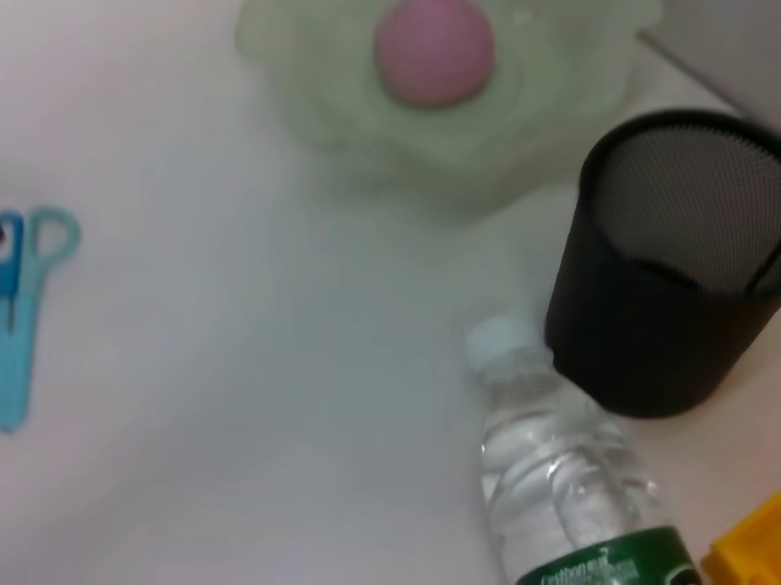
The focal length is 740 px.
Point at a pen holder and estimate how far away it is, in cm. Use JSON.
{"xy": [673, 268], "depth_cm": 33.4}
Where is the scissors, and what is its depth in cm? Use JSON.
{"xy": [18, 306], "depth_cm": 35.3}
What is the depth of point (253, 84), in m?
0.437
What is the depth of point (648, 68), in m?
0.429
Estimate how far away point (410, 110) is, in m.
0.412
